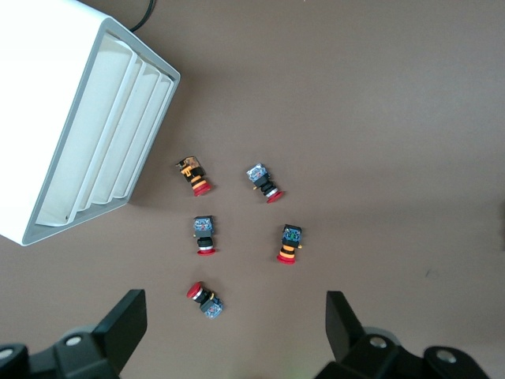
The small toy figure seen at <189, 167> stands 35 mm high.
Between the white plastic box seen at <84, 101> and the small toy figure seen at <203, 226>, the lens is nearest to the white plastic box.
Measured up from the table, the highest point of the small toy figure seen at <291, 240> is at 31 mm.
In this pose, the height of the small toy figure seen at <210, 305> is 25 mm.
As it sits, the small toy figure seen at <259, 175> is 29 mm tall.
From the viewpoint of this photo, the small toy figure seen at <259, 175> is 593 mm away.
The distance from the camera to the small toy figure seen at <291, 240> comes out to 607 mm.
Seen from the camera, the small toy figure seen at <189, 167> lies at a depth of 588 mm.
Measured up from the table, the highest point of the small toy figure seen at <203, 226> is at 30 mm.
